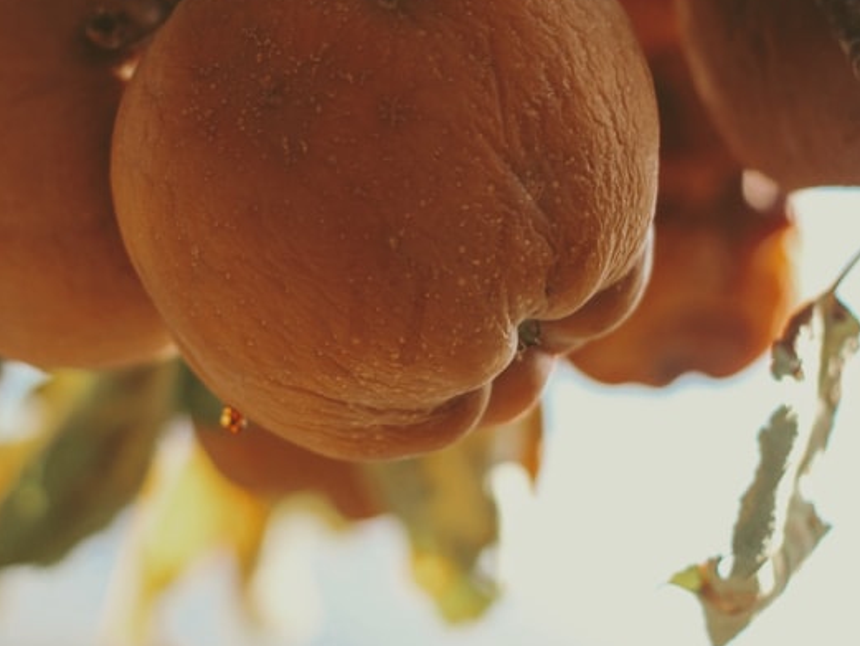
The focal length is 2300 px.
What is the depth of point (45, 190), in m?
0.342
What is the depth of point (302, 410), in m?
0.315
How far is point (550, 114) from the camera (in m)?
0.303
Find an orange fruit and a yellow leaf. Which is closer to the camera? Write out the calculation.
Orange fruit: pixel (390, 171), depth ~ 29.5 cm
Yellow leaf: pixel (779, 479), depth ~ 32.7 cm
Compare the depths: 29.5 < 32.7
Closer to the camera: orange fruit
